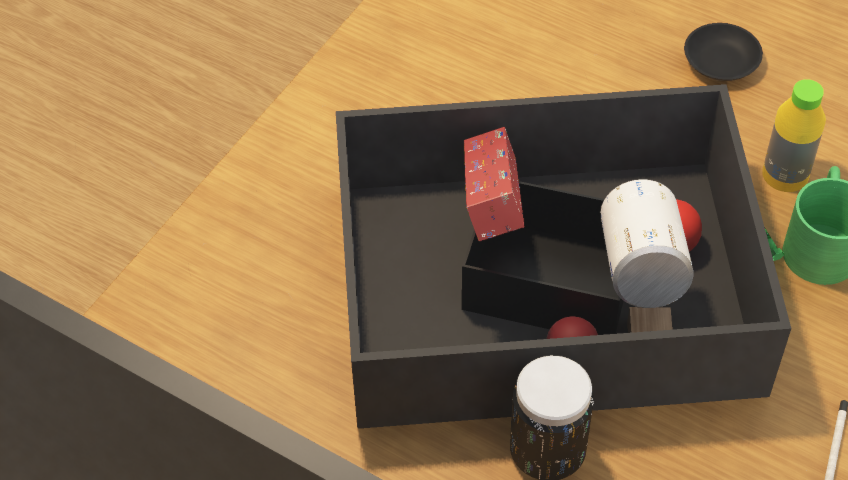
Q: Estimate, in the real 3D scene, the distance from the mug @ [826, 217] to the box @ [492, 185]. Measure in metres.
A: 0.39
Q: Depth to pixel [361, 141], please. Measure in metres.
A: 1.61
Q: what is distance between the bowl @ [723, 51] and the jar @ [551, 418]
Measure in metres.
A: 0.60
